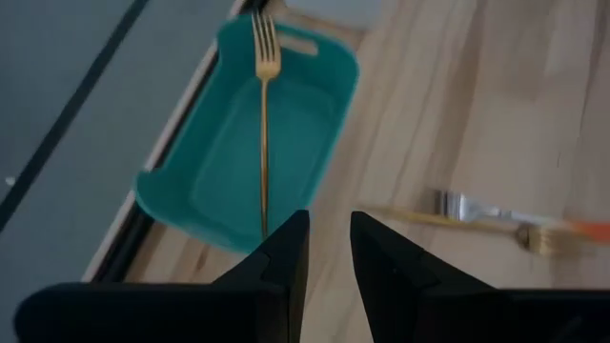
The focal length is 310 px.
what is distance of the point at [303, 106] to the camera
Measure in centimetres. Digits only.
Answer: 34.5
80 cm: is the point at [302, 134] farther than that from the camera? True or false?
Answer: false
The point at [48, 48] and the point at [555, 163]: which one is nearer to the camera?
Answer: point at [555, 163]
What distance separates the point at [301, 143] from the camera, in centimetres? Digits only.
Answer: 33.4
